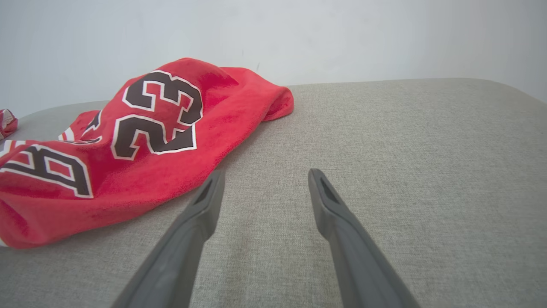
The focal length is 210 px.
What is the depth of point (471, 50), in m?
0.441
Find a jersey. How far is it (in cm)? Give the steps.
Pixel: (141, 140)
Opposite edges: (112, 99), (162, 201)
Span in the image = √((162 - 112)² + (201 - 99)²) = 114 px
Real span ≈ 9.8 cm
Depth = focal length · real span / span in the image = 210 · 9.8 / 114 = 18.1 cm
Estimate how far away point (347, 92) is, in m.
0.319
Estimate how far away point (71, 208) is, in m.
0.143
